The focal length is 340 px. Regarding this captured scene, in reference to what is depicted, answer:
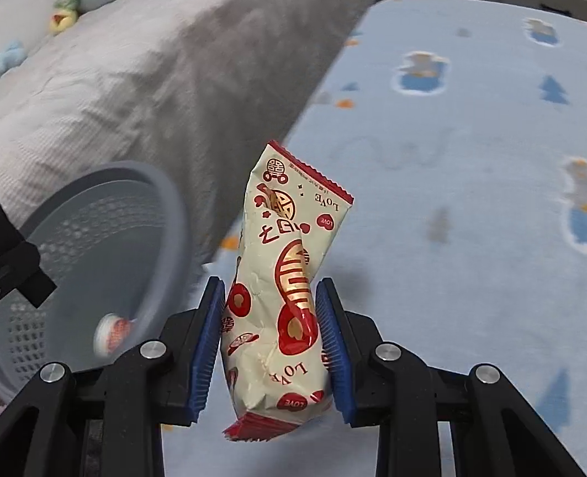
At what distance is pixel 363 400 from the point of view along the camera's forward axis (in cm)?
6.9

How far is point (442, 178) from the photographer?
0.754 feet

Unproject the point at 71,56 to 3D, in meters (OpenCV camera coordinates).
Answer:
(-0.466, -0.373, 0.524)

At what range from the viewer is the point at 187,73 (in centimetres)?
48.7

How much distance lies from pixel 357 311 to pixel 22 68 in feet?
4.709

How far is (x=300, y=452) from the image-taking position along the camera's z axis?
0.158 meters

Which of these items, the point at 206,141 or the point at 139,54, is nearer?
the point at 139,54

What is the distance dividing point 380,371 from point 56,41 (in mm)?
1483

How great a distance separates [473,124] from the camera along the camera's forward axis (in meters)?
0.248

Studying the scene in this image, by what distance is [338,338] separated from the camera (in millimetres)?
88

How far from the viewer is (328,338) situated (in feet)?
0.314

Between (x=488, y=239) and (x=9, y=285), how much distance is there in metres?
0.276

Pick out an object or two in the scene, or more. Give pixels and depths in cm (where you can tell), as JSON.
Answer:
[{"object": "basket", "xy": [160, 219]}, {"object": "blue patterned blanket", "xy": [519, 191], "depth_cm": 20.5}]

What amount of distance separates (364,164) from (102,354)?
387 mm

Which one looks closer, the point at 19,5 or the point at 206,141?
the point at 206,141

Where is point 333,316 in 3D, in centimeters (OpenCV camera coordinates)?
(1.2, 2.3, 9.7)

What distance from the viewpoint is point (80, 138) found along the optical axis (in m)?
0.380

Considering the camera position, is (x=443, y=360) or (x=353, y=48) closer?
(x=443, y=360)
